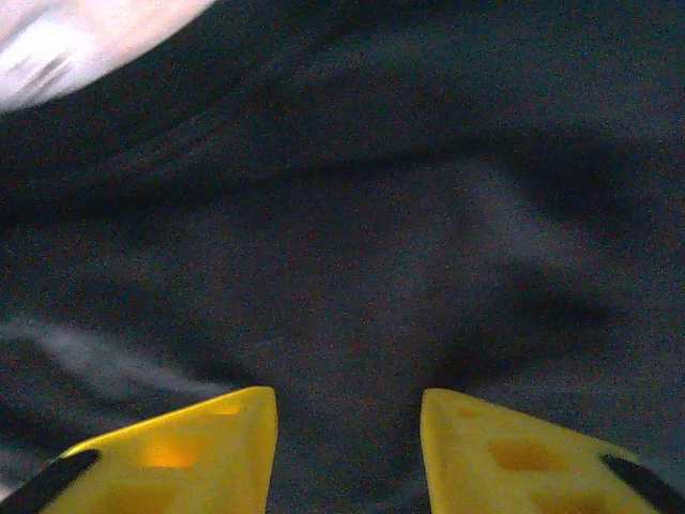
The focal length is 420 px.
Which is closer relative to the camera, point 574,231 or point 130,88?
point 130,88

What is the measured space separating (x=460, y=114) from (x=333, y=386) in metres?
0.104

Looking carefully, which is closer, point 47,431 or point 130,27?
point 130,27

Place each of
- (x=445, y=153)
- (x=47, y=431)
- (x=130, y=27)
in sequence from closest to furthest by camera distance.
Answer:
(x=130, y=27), (x=445, y=153), (x=47, y=431)

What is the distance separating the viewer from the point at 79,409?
14.9 centimetres

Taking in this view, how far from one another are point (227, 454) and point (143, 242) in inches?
3.45

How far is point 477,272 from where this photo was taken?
0.474 feet

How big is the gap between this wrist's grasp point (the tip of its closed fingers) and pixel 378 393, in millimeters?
69

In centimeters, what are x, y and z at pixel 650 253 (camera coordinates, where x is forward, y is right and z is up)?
(15.0, 11.2, 0.1)

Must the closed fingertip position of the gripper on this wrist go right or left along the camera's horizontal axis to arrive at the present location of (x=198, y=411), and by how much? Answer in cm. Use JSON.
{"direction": "left", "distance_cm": 2.8}

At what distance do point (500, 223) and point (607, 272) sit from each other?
0.048 metres

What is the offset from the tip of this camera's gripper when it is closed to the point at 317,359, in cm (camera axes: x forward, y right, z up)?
(5.7, -1.0, -0.3)

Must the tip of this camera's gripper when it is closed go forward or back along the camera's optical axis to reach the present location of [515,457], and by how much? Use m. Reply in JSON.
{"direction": "back", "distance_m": 0.022}

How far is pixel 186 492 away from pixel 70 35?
0.380 feet

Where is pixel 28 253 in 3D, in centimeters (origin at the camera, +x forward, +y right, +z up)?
(12.7, -9.7, 0.1)

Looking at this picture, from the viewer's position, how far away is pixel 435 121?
4.94 inches

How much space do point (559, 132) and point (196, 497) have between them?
13.6 centimetres

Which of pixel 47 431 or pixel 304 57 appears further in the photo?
pixel 47 431

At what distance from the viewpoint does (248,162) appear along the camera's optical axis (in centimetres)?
12.4

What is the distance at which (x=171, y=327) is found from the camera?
14.0cm

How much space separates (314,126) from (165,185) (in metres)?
0.048

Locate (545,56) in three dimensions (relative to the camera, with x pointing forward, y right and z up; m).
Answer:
(0.121, 0.060, 0.059)

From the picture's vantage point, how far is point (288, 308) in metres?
0.142

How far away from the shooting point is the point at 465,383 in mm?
162

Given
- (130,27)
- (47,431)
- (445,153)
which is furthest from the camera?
(47,431)

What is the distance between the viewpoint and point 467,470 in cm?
6.2

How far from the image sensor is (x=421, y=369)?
0.156 metres
